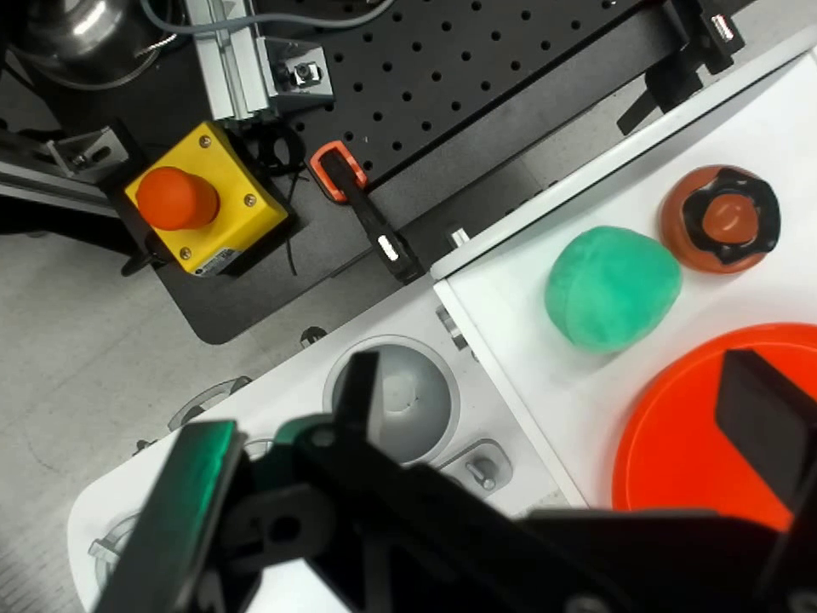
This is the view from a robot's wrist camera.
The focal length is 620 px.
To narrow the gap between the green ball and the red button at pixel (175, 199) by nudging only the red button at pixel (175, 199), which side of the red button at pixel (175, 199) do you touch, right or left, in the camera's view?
Left
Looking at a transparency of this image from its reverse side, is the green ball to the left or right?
Left
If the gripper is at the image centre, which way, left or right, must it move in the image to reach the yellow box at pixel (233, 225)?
Left
